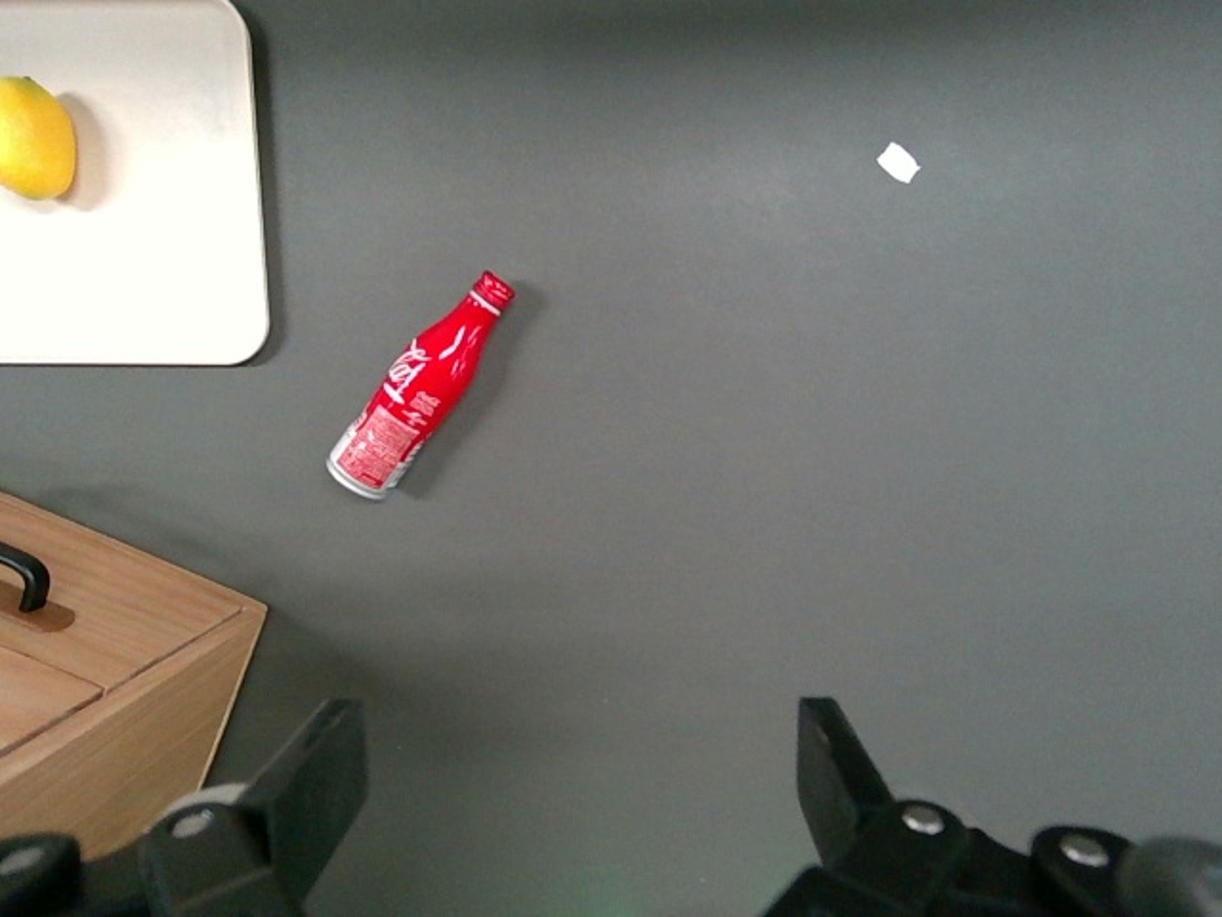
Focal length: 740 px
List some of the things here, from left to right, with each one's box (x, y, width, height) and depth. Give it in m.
white tray: [0, 0, 269, 365]; 0.559 m
wooden box: [0, 493, 265, 365]; 0.447 m
red bottle: [327, 271, 187, 230]; 0.528 m
small white paper piece: [878, 143, 42, 40]; 0.541 m

